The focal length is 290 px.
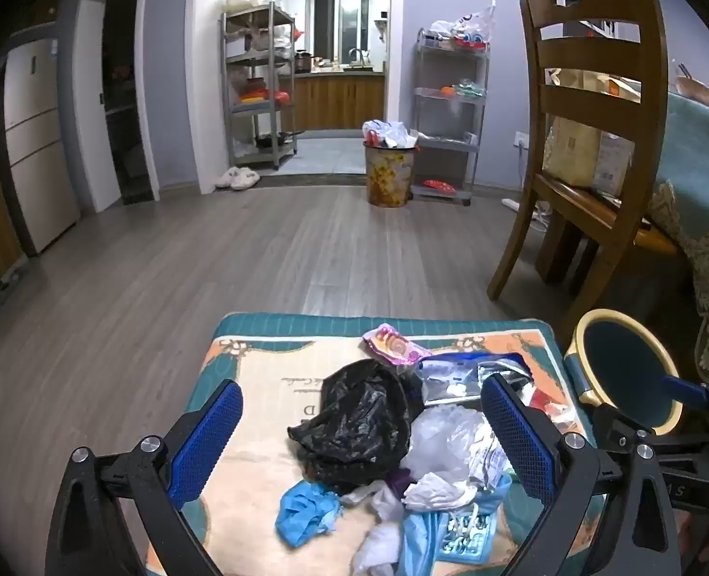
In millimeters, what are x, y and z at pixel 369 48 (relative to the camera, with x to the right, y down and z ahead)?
(152, -2918, 2709)

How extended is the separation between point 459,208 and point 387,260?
65.5cm

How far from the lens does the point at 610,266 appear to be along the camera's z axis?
36.8 centimetres

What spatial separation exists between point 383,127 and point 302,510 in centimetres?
137.6

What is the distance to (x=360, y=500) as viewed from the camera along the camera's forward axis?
22.7cm

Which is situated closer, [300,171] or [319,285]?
[319,285]

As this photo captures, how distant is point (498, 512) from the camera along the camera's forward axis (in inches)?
7.83

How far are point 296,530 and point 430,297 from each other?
0.724 meters

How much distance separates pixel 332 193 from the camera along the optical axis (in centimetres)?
148.9

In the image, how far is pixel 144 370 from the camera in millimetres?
588

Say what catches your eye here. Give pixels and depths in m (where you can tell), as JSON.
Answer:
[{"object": "black plastic bag", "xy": [362, 423], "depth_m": 0.242}, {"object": "wooden chair", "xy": [591, 105]}, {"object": "blue glove", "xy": [305, 507], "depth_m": 0.195}, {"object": "full floral trash can", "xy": [387, 173], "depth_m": 1.216}, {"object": "teal cloth", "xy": [706, 197]}, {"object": "clear bag", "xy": [448, 436]}]

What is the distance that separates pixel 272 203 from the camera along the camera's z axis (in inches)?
55.16

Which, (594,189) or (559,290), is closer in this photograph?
(594,189)

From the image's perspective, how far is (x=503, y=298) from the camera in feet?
2.696

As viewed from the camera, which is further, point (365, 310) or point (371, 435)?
point (365, 310)

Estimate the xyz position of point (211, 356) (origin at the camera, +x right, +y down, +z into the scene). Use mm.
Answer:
(-195, 91, 358)

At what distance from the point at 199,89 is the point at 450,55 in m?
1.360

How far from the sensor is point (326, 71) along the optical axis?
250.8 cm
